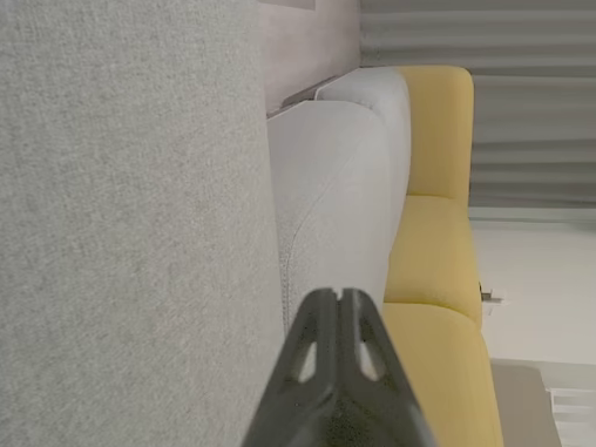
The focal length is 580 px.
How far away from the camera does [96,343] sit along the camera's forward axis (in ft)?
0.630

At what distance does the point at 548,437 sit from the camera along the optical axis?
158.5 centimetres

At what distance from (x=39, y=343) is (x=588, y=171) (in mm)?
3946

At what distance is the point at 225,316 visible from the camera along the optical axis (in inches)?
11.90

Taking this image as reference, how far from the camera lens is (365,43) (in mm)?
3637

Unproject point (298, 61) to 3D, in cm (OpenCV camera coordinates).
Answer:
(0.4, -56.1, 204.5)

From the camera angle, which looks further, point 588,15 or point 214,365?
point 588,15

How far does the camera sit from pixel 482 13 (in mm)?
3437

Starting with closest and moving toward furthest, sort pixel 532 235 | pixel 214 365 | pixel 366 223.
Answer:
pixel 214 365 < pixel 366 223 < pixel 532 235

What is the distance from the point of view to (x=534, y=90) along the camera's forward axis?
11.501 feet

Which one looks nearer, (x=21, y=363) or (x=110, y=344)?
(x=21, y=363)

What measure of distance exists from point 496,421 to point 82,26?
4.324 feet

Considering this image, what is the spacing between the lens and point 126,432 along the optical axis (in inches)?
8.17

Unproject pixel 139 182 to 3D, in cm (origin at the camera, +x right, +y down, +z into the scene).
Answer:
(-5.9, -1.5, 22.0)

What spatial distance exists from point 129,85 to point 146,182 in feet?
0.118

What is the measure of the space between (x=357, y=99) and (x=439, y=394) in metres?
0.927

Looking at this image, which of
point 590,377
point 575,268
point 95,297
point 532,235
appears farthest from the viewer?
point 532,235

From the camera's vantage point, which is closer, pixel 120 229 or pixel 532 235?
pixel 120 229

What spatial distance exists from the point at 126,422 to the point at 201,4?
0.644ft

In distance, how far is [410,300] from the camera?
1.789 metres

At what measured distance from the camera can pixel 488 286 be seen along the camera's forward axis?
2.582m

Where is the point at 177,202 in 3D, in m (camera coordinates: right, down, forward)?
(-0.051, -0.009, 0.250)

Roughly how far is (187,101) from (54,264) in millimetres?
115
